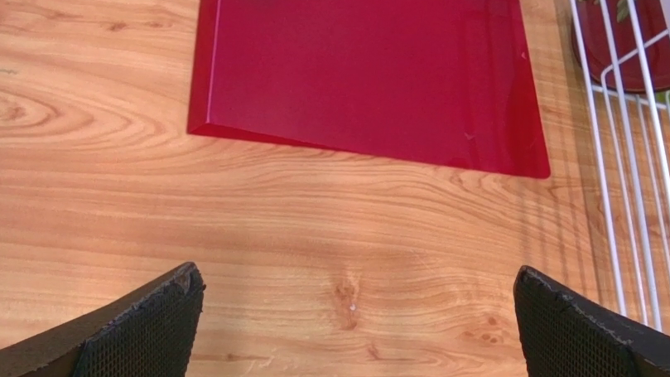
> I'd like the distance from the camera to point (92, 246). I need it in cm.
27.2cm
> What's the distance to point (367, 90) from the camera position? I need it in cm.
35.7cm
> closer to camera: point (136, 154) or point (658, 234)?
point (136, 154)
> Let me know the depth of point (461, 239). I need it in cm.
33.3cm
